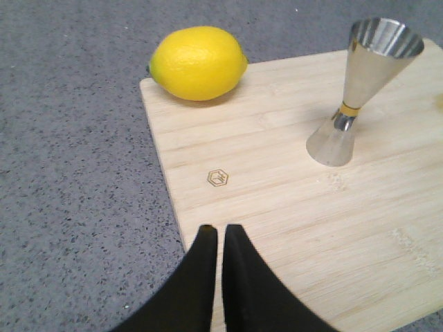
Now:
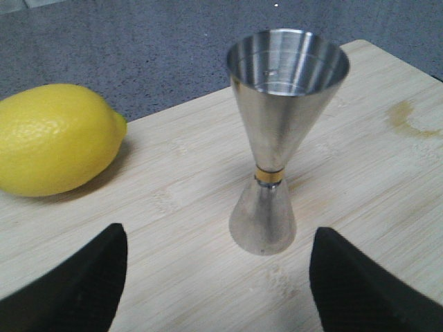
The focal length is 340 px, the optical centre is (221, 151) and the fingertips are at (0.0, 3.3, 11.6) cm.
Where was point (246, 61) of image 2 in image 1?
[361, 34]
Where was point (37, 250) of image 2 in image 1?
[183, 131]
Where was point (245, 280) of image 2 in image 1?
[314, 175]
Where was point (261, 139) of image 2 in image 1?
[356, 82]
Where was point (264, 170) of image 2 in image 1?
[348, 106]
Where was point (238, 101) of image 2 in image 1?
[349, 56]
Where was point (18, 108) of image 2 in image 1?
[193, 37]
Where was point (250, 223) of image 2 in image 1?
[326, 142]
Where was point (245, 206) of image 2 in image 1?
[324, 130]
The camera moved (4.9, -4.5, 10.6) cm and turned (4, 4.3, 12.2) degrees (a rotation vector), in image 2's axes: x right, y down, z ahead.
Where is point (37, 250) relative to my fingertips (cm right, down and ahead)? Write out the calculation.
Match in image 1: (183, 131)
Lens distortion: small
Without the rotation = (183, 131) rotated by (-4, -4.3, -12.2) degrees = (156, 166)
Disparity in x = 156 - 37 = 119 px
Pixels from centre = 156 - 221 = -65 px
Depth = (focal length * move right - pixels from centre * move ahead) / disparity = (340 * 4.9 - (-65) * 10.6) / 119 = (1666 - (-689)) / 119 = 2355 / 119 = 19.8 cm
Right of the camera = (x - centre x) * depth / focal length = (37 - 221) * 19.8 / 340 = -10.7 cm
Down from the camera = (y - centre y) * depth / focal length = (250 - 151) * 19.8 / 340 = 5.8 cm
From the fingertips = (right, down, depth) - fingertips = (-10.7, 5.8, 19.8) - (0.0, 3.3, 11.6) = (-10.7, 2.5, 8.2) cm
Would closing now pinch that exact spot? no
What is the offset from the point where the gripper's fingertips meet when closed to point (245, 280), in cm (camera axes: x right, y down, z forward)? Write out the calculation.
Match in image 1: (314, 175)
Lens distortion: small
Without the rotation = (314, 175) rotated by (-4, -4.3, -12.2) degrees = (293, 181)
Disparity in y = 181 - 280 = -99 px
Pixels from centre = 181 - 151 = 30 px
Depth = (focal length * move down - pixels from centre * move ahead) / disparity = (340 * (-4.5) - 30 * 10.6) / (-99) = (-1530 - 318) / (-99) = -1848 / (-99) = 18.7 cm
Right of the camera = (x - centre x) * depth / focal length = (245 - 221) * 18.7 / 340 = 1.3 cm
Down from the camera = (y - centre y) * depth / focal length = (280 - 151) * 18.7 / 340 = 7.1 cm
From the fingertips = (right, down, depth) - fingertips = (1.3, 7.1, 18.7) - (0.0, 3.3, 11.6) = (1.3, 3.8, 7.1) cm
Would closing now pinch that exact spot? no
